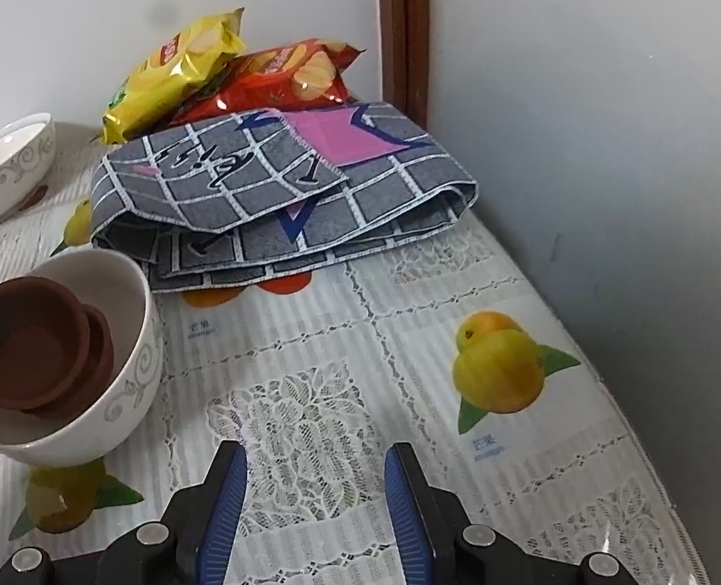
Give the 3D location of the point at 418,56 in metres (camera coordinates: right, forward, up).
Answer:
(0.085, 0.518, 0.322)

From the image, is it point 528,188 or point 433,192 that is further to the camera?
point 528,188

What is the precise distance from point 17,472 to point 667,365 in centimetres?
46.6

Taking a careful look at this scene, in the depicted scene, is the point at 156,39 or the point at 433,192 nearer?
the point at 433,192

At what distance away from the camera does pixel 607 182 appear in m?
0.313

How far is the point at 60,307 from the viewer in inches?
6.98

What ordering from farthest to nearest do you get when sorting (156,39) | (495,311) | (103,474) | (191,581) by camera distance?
(156,39), (495,311), (103,474), (191,581)

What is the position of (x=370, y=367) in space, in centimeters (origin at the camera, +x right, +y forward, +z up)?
(0.5, 22.1, -3.9)

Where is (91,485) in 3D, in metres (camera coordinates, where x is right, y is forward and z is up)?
(-0.135, 0.169, -0.095)

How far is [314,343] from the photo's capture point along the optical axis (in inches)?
9.10

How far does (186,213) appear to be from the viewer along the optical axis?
25.7 cm

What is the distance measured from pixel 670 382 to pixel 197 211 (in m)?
0.384

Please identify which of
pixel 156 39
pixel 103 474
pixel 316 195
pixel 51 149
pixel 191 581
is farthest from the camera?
pixel 156 39

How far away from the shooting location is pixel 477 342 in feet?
0.764

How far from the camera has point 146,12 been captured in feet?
1.304

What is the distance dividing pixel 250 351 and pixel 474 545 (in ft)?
0.589

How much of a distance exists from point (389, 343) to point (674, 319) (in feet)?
0.778

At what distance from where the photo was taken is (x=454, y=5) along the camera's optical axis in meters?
0.419

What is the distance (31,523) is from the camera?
5.85 inches

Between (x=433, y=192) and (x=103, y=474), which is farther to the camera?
(x=433, y=192)

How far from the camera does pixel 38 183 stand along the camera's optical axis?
1.196 ft

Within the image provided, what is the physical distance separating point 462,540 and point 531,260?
0.424m

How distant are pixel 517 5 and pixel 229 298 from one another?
37.8 cm
